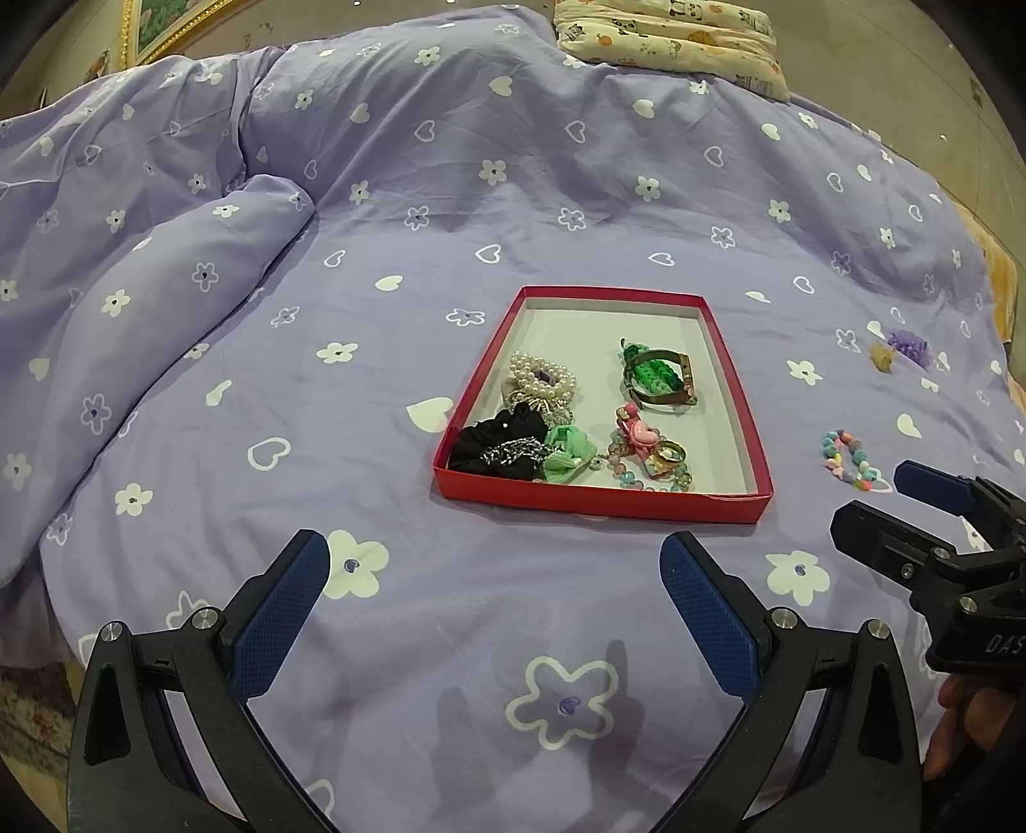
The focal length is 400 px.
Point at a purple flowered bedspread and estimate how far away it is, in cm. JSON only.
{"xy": [261, 264], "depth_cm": 52.4}
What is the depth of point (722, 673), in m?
0.064
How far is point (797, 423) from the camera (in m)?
0.265
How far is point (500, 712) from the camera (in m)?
0.121
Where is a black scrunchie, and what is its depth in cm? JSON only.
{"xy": [507, 426], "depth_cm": 27.8}
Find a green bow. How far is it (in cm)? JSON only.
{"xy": [571, 443], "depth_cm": 25.9}
